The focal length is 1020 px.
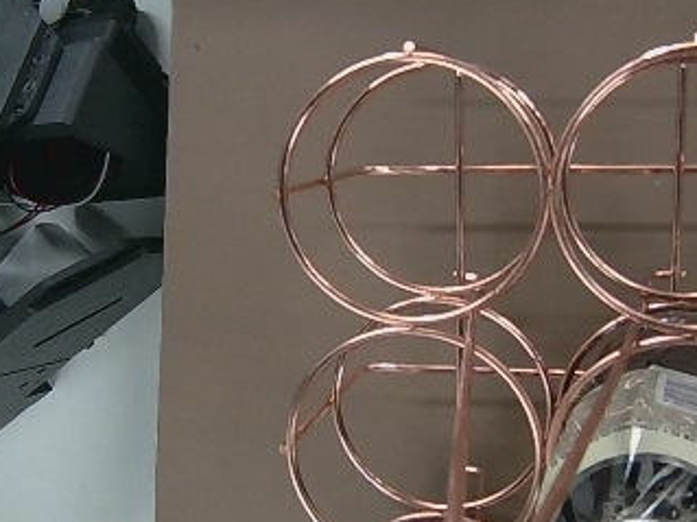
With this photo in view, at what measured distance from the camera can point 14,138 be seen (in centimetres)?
48.2

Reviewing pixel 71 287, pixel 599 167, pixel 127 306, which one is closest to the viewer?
pixel 599 167

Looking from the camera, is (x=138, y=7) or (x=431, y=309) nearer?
(x=431, y=309)

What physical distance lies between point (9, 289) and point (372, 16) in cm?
28.5

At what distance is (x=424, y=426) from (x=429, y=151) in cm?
12.8

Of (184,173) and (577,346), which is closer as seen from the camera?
(577,346)

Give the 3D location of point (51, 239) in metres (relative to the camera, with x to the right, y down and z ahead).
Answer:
(-0.176, -0.013, 0.609)

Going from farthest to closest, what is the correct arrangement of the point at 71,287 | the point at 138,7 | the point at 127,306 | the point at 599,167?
the point at 138,7
the point at 127,306
the point at 71,287
the point at 599,167

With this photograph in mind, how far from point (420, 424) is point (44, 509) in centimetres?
28.5

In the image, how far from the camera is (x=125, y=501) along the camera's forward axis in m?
0.618

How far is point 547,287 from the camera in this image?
18.03 inches

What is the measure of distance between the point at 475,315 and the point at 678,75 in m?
0.137

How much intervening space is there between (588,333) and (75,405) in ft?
1.080

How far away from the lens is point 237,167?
19.38 inches

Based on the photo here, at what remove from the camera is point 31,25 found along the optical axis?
1.640 feet

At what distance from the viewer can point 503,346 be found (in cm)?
46.4

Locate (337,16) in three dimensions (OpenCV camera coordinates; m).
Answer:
(-0.005, -0.113, 0.478)

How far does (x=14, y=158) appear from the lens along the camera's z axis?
0.540 m

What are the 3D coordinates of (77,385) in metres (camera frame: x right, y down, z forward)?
(-0.166, 0.076, 0.624)

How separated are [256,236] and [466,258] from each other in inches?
4.01

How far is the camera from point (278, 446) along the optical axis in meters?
0.492

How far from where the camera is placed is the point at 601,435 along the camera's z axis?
0.988 feet

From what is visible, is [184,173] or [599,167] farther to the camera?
[184,173]
